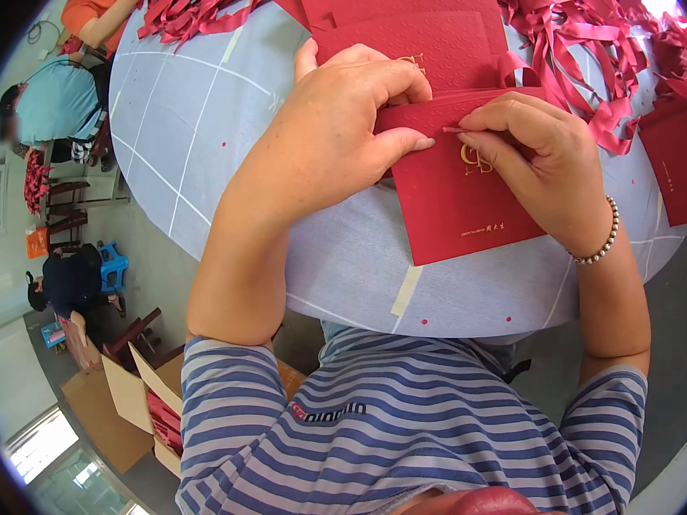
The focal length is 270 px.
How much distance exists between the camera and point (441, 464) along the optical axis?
14.4 cm

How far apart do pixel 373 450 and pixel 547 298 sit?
0.223 metres

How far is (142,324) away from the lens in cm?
148.7

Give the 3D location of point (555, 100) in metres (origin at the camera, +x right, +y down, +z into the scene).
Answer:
(0.198, -0.152, 0.157)

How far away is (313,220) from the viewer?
24.7 cm

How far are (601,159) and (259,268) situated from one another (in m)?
0.351

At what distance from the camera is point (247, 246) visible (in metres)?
0.151

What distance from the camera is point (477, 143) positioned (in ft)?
0.473

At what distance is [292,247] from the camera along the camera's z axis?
0.846ft

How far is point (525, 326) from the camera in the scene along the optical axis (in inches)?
8.74

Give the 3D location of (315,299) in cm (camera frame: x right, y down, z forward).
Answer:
(-2.8, 4.2, 26.3)

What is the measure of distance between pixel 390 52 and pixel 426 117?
66mm

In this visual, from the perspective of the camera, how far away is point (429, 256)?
0.227m

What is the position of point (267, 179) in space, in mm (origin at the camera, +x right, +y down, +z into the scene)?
(-38, -39, 124)

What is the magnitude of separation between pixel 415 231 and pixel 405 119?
0.308 feet

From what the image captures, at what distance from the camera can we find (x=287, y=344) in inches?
50.57
